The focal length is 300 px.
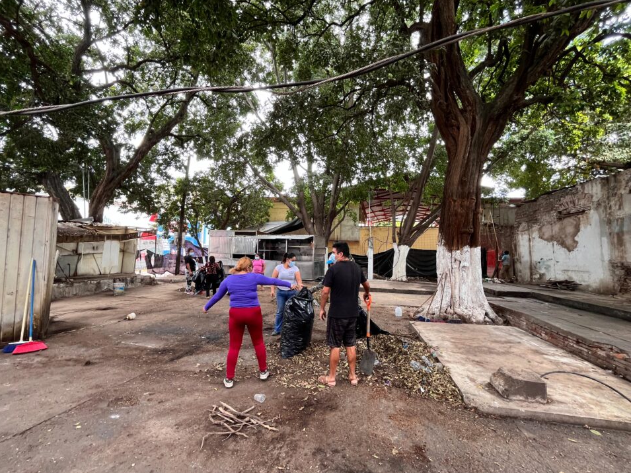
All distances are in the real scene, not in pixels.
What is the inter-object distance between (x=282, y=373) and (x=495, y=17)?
7.86 m

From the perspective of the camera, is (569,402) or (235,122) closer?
(569,402)

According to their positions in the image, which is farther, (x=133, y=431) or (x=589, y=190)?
(x=589, y=190)

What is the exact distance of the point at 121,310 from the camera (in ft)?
25.7

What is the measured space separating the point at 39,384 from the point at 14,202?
3.13 metres

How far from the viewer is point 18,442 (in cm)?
236

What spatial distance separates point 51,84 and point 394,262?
13507mm

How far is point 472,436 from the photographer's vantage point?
258 cm

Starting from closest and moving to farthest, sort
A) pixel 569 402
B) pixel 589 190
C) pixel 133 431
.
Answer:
pixel 133 431 < pixel 569 402 < pixel 589 190

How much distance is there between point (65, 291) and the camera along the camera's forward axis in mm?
9965

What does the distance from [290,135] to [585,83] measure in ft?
25.9

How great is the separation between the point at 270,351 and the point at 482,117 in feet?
21.6

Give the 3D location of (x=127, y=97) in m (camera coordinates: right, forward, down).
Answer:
(-2.28, 3.60, -1.68)

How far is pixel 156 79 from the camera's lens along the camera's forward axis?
11.2 meters

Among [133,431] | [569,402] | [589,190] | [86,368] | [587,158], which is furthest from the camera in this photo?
[587,158]

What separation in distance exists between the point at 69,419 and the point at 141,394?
0.63 metres

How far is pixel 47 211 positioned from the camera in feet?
16.8

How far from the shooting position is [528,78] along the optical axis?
625 centimetres

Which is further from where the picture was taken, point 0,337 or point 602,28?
point 602,28

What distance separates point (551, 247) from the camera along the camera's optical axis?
11003 mm

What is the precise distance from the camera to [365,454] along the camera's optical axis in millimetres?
2293

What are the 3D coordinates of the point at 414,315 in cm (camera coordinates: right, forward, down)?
(232, 694, 186)

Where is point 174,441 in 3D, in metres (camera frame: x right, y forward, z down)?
(-1.15, 2.39, 1.67)
